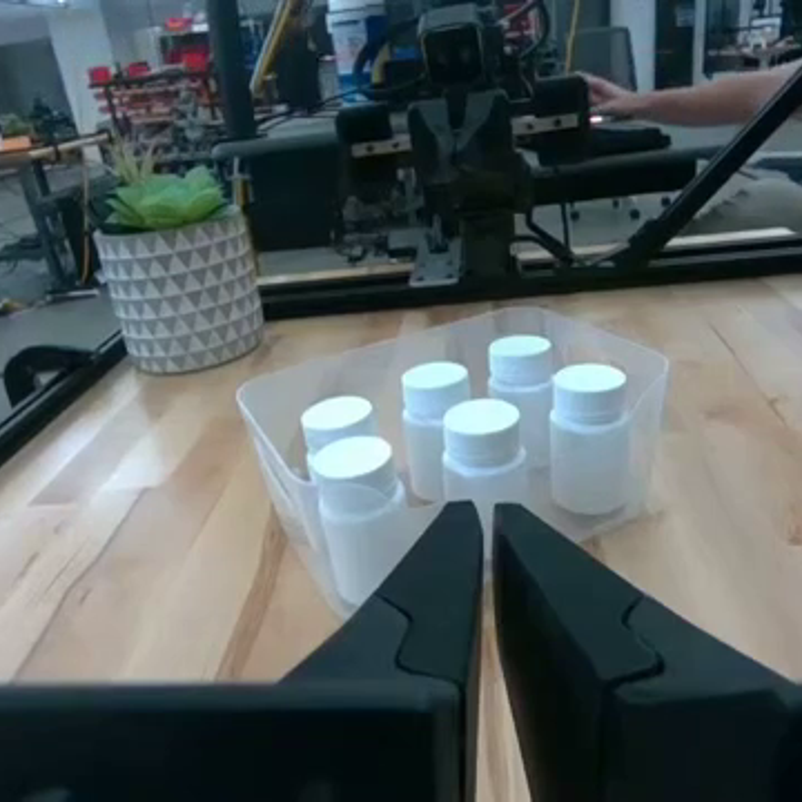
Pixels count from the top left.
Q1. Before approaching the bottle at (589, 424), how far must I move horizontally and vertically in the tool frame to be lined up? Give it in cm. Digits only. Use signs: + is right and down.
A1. [7.0, 7.0]

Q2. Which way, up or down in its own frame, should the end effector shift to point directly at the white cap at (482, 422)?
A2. down

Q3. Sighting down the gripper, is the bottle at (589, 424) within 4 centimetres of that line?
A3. No.

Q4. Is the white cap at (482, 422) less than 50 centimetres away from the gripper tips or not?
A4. Yes.

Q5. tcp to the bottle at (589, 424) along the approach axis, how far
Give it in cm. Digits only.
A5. 22.7

